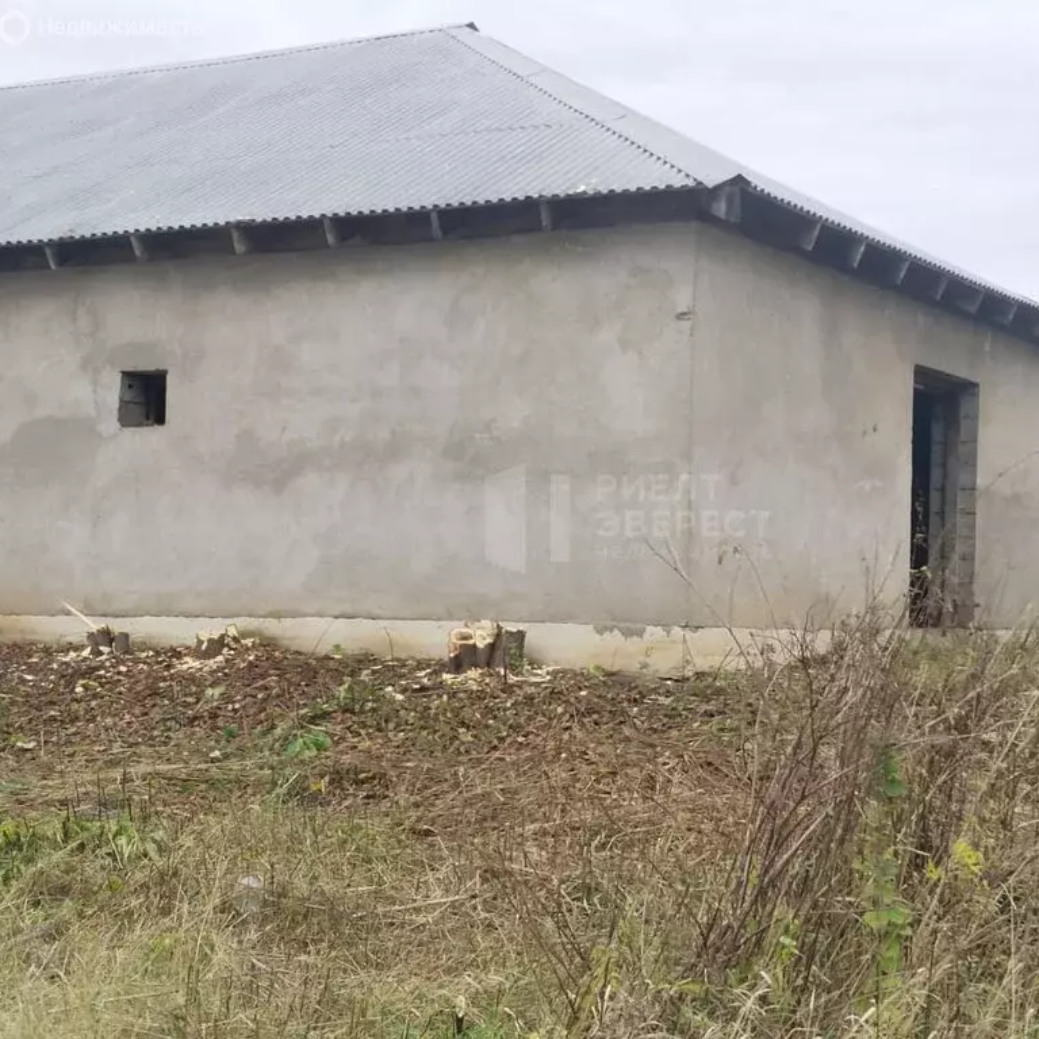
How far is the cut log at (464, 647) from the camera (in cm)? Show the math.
Edges: (463, 626), (462, 673)
Actual size ≈ 30.5 cm
Size in the image = √((463 - 462)² + (673 - 626)²) = 47 px
Focal length ≈ 1320 px
Distance = focal length · actual size / size in the image = 1320 · 30.5 / 47 = 856.6 cm
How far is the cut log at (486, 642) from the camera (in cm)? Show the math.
Edges: (487, 620), (487, 668)
Actual size ≈ 31.3 cm
Size in the image = 668 - 620 = 48 px
Distance = focal length · actual size / size in the image = 1320 · 31.3 / 48 = 860.8 cm
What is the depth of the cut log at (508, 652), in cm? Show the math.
Edges: (507, 628), (507, 672)
Actual size ≈ 29.4 cm
Size in the image = 672 - 628 = 44 px
Distance = focal length · actual size / size in the image = 1320 · 29.4 / 44 = 882.0 cm
